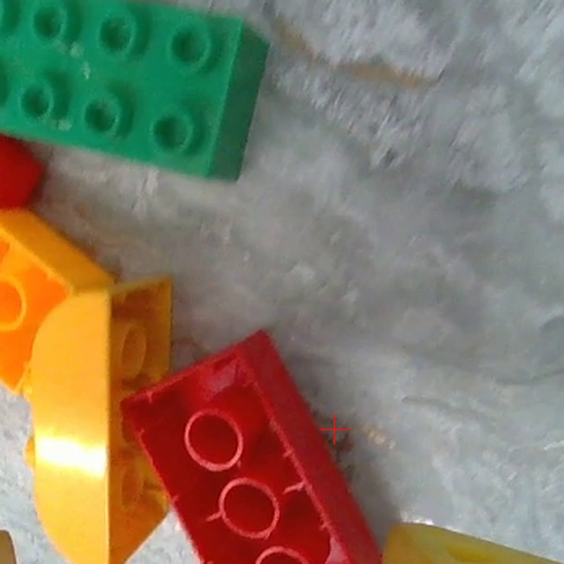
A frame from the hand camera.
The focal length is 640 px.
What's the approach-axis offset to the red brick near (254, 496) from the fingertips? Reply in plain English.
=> About 39 mm along the axis.
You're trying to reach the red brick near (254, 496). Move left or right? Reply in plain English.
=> Right, I think.
